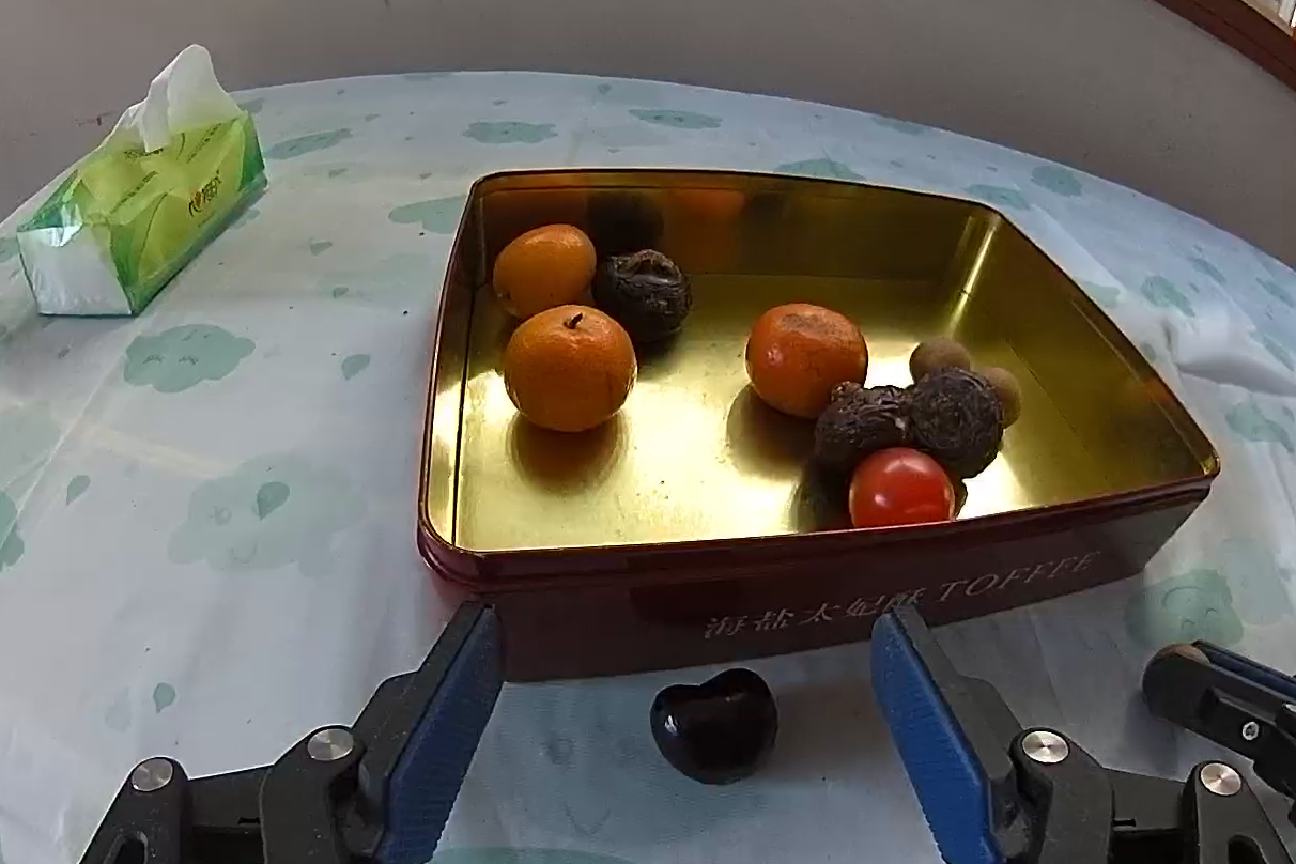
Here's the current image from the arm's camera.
Trading the positions of the green tissue pack and the dark fruit at [715, 731], which of them, the dark fruit at [715, 731] or the green tissue pack, moves to the right?
The green tissue pack.

Switching sharp focus from the green tissue pack to the dark fruit at [715, 731], should the focus distance move farther or nearer?
Nearer.

If you traced a finger across the picture starting from its right side, would it hit the green tissue pack after the large orange at [567, 359]?
Yes.

Rejecting the object shown lower in the frame, which of the green tissue pack or the large orange at [567, 359] would be chosen?
The green tissue pack.

Reading the image from its top edge downward, does the large orange at [567, 359] come after the dark fruit at [715, 731]?
No.

If they were matching objects, which would take up more pixels in this wrist-camera shot, the dark fruit at [715, 731] or the large orange at [567, 359]?
The dark fruit.

